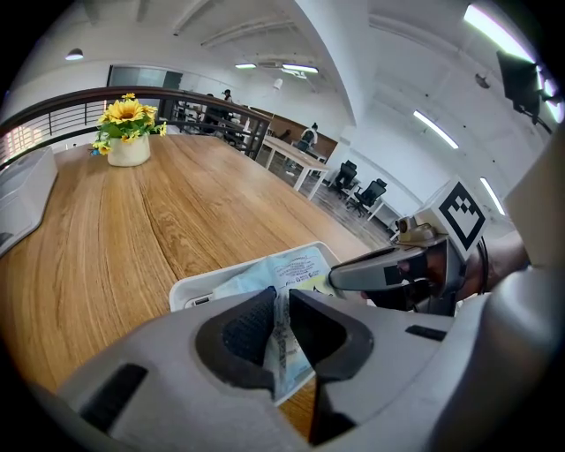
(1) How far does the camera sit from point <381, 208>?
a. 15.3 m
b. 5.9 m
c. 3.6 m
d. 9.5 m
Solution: c
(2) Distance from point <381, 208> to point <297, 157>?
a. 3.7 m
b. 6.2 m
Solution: a
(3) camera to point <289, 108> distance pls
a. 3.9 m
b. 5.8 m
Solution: a
